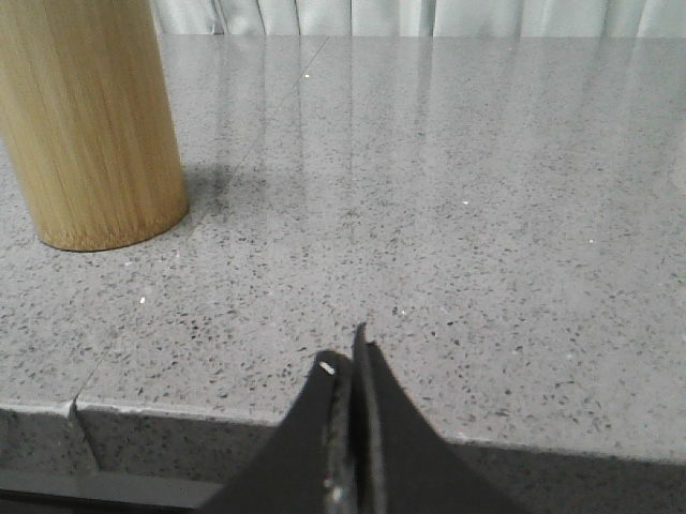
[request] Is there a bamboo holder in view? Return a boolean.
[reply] true
